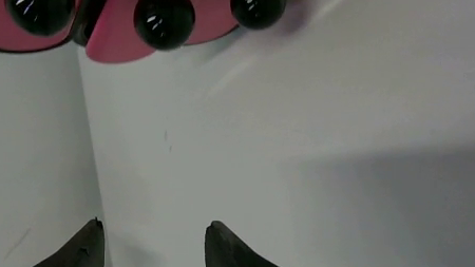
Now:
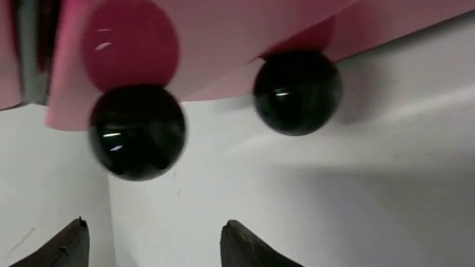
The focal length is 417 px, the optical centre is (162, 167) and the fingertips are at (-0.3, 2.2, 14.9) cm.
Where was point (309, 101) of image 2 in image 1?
[266, 5]
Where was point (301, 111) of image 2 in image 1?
[262, 12]
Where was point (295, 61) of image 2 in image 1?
out of view
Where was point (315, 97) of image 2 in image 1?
[269, 1]
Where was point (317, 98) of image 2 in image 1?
[271, 2]
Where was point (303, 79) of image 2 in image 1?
out of view
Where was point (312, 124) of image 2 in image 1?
[270, 21]
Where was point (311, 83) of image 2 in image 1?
out of view
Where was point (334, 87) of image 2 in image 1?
out of view
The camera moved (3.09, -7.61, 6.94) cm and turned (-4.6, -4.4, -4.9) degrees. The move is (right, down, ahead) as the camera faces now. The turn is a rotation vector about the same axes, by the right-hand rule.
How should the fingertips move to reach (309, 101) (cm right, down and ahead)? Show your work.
In image 1: (266, 5)
Lens distortion: small
With the camera's turn undone = (266, 5) rotated by (4.6, 4.4, 4.9) degrees = (321, -28)
Parallax in y = -28 - 101 = -129 px
Pixels from centre = -28 - 167 = -195 px
Depth = (focal length × move down - pixels from centre × move ahead) / parallax = (417 × (-7.61) - (-195) × 6.94) / (-129) = (-3173.37 - (-1353.3)) / (-129) = -1820.07 / (-129) = 14.1 cm
Right of the camera = (x - centre x) × depth / focal length = (309 - 162) × 14.1 / 417 = 5.0 cm
Down from the camera = (y - centre y) × depth / focal length = (101 - 167) × 14.1 / 417 = -2.2 cm
Offset = (right, down, depth) - fingertips = (5.0, -2.2, 14.1) - (-0.3, 2.2, 14.9) = (5.3, -4.4, -0.8) cm
If I closed now, would that point be between the fingertips? no
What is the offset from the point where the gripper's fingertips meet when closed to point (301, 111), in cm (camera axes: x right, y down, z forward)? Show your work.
In image 1: (262, 12)
Lens distortion: small
With the camera's turn undone = (262, 12) rotated by (4.6, 4.4, 4.9) degrees = (316, -20)
Parallax in y = -20 - 111 = -131 px
Pixels from centre = -20 - 167 = -187 px
Depth = (focal length × move down - pixels from centre × move ahead) / parallax = (417 × (-7.61) - (-187) × 6.94) / (-131) = (-3173.37 - (-1297.78)) / (-131) = -1875.59 / (-131) = 14.3 cm
Right of the camera = (x - centre x) × depth / focal length = (301 - 162) × 14.3 / 417 = 4.8 cm
Down from the camera = (y - centre y) × depth / focal length = (111 - 167) × 14.3 / 417 = -1.9 cm
Offset = (right, down, depth) - fingertips = (4.8, -1.9, 14.3) - (-0.3, 2.2, 14.9) = (5.1, -4.1, -0.6) cm
If I closed now, would that point be between the fingertips? no
